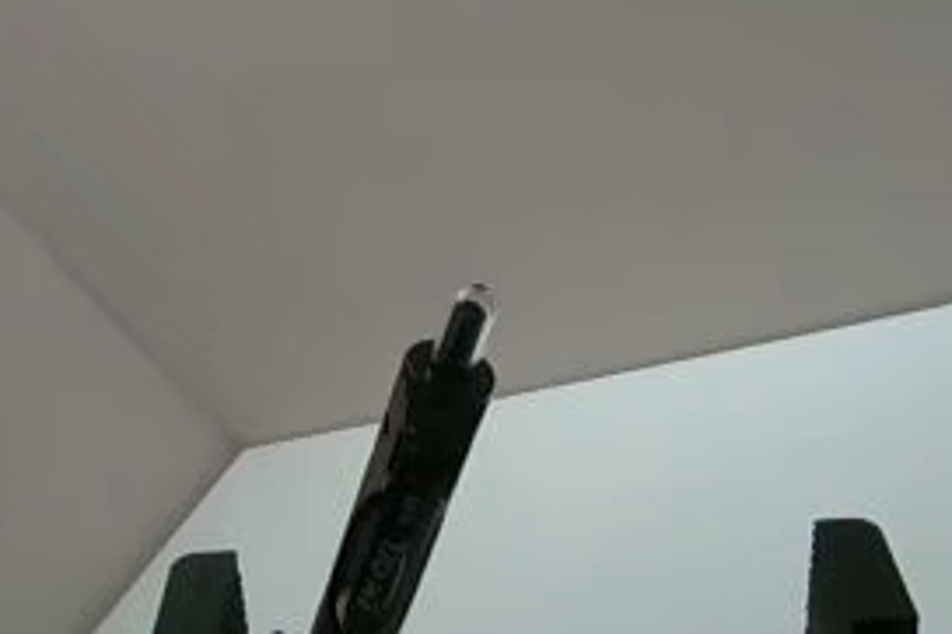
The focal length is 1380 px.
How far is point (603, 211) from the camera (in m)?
0.61
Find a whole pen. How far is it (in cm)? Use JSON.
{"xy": [442, 390], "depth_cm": 16.4}
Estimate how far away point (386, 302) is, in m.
0.76
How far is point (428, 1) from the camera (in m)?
0.57
